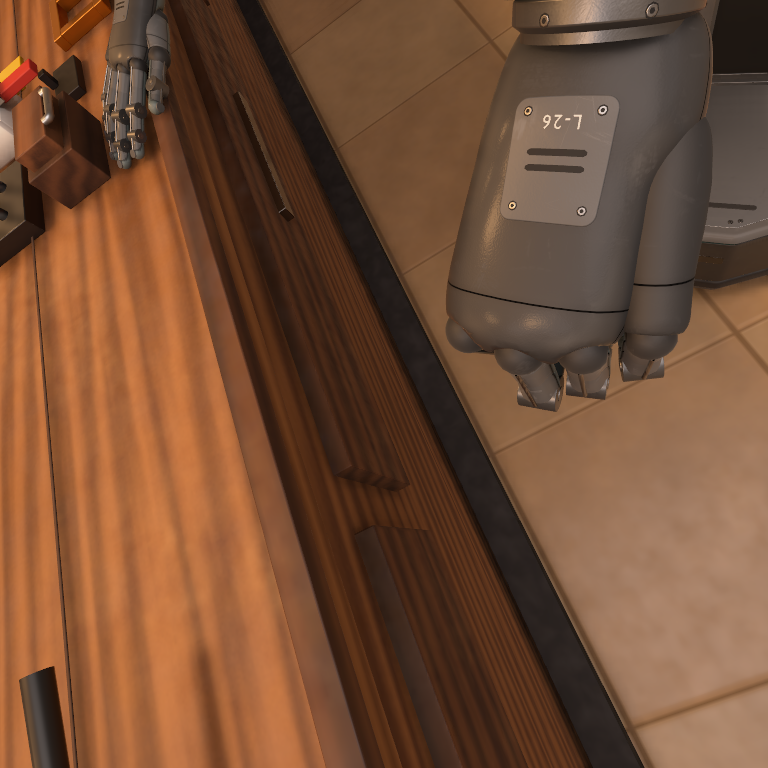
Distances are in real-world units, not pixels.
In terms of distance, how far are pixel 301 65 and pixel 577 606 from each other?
2070 millimetres

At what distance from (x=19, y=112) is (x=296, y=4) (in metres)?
1.864

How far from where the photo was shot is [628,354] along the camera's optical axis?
0.208 metres

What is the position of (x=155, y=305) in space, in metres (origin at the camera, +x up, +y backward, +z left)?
(0.091, -0.579, 0.266)

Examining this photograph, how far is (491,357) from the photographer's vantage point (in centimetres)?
130.0

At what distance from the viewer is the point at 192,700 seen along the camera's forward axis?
41.7cm

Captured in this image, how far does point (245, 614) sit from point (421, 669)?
7.11 inches

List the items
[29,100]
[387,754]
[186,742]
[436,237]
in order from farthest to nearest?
[436,237] > [29,100] > [186,742] > [387,754]

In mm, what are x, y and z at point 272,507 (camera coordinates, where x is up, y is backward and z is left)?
(-101, -405, 91)

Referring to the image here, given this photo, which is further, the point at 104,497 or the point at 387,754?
the point at 104,497

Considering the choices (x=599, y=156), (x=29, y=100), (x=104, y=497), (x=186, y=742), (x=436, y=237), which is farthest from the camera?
(x=436, y=237)

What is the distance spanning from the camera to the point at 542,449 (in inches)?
46.64

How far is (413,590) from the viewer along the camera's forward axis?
544mm

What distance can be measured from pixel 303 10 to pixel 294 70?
316 millimetres

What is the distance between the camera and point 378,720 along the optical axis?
388 mm

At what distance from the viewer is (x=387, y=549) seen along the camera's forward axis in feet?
1.760

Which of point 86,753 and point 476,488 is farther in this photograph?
point 476,488

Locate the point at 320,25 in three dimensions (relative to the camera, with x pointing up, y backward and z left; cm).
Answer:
(142.1, -197.3, 25.2)

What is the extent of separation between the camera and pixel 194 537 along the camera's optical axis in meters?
0.463

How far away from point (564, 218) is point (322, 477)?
0.424 metres

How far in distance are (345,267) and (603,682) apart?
110.7 cm

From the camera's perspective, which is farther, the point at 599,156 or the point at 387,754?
the point at 387,754

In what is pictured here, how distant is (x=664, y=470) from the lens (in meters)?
1.075
